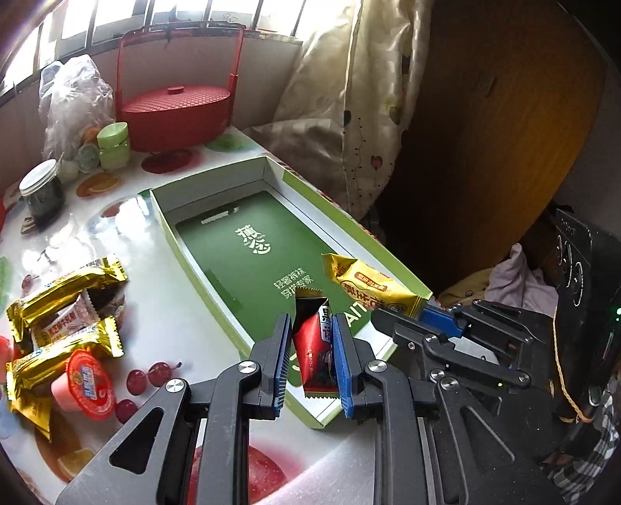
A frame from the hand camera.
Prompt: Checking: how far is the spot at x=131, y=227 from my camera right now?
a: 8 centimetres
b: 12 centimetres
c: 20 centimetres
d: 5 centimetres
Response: c

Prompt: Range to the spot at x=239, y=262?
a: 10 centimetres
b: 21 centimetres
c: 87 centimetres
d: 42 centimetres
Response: b

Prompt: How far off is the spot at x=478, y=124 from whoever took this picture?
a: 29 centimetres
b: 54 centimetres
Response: b

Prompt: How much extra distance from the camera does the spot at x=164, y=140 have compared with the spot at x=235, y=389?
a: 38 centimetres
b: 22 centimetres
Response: b

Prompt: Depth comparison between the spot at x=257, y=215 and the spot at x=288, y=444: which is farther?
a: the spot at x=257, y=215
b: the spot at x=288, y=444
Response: a

